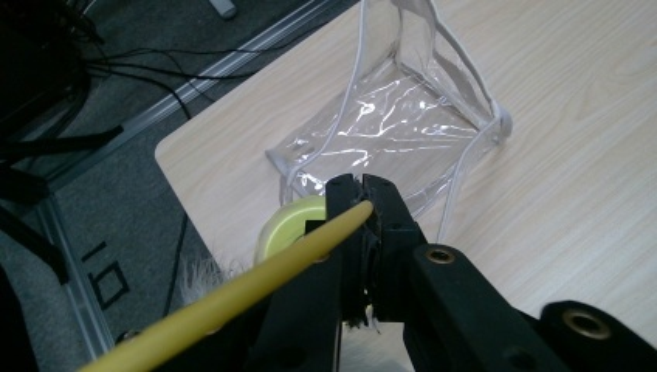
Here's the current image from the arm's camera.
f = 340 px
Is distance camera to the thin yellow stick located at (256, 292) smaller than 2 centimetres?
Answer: No
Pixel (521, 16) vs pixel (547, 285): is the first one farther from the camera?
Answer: Yes
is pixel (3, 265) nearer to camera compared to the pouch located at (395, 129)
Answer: No
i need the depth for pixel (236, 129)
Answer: 51.0 centimetres
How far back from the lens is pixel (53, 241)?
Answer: 120.2 centimetres
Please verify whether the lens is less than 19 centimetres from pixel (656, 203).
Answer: No
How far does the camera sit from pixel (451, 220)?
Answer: 42.9 centimetres
